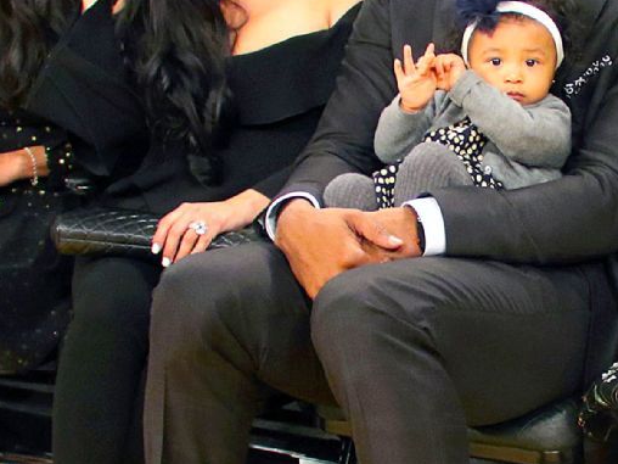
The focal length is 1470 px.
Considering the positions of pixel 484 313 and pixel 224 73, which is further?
pixel 224 73

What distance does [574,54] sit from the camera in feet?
8.49

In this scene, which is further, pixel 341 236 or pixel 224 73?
pixel 224 73

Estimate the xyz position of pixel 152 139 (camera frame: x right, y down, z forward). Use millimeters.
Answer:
(-323, -192, 3049)

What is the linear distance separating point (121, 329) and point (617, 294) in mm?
896

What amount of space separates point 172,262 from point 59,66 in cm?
62

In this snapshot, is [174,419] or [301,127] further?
[301,127]

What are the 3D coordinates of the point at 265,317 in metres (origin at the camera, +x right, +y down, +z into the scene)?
(-0.07, 0.14, 2.42)

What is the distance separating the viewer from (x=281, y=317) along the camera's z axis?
2439 millimetres

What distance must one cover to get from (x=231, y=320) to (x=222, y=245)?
0.90 feet

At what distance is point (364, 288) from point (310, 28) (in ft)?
3.10

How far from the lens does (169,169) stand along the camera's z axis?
3.01 metres

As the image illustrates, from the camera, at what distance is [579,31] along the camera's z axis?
8.44 feet

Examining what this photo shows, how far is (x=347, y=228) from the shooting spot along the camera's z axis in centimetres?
244

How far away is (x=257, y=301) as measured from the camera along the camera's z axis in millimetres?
2417

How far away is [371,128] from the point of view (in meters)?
2.79

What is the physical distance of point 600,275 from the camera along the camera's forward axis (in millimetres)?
2560

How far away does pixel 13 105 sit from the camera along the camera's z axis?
3.25 meters

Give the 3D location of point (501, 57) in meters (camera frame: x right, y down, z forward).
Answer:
(0.33, -0.30, 2.49)

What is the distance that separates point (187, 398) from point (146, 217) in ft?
1.86

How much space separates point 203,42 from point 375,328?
983 millimetres
